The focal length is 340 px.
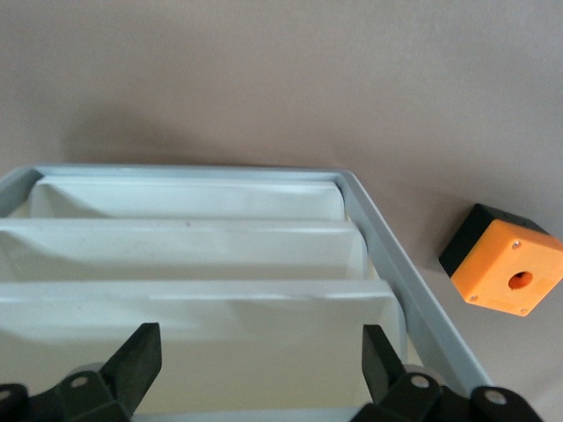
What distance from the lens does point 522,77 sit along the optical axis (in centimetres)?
28.0

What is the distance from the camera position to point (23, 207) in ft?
0.864

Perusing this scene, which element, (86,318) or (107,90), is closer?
(86,318)

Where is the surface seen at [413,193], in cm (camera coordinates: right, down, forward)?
(12.5, -2.0, 33.2)

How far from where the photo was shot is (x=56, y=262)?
0.236m

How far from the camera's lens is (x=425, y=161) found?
31.5cm

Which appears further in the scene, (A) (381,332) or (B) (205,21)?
(B) (205,21)

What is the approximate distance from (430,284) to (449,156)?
15.6 centimetres

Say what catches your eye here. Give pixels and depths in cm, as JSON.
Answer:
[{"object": "uppermost drawer", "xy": [255, 360], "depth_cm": 19.9}]

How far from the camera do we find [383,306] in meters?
0.183

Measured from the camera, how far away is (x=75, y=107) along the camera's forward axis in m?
0.279

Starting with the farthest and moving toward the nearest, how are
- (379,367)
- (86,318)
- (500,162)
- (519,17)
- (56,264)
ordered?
1. (500,162)
2. (519,17)
3. (56,264)
4. (86,318)
5. (379,367)

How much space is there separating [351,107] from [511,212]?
0.673 ft

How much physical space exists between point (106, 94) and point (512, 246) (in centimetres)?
36.4

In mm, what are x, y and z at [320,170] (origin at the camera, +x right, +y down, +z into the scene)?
(33, -39, 306)

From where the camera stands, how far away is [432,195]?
33.3cm

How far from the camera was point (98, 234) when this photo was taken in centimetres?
22.8

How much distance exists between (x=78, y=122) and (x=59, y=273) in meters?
0.129
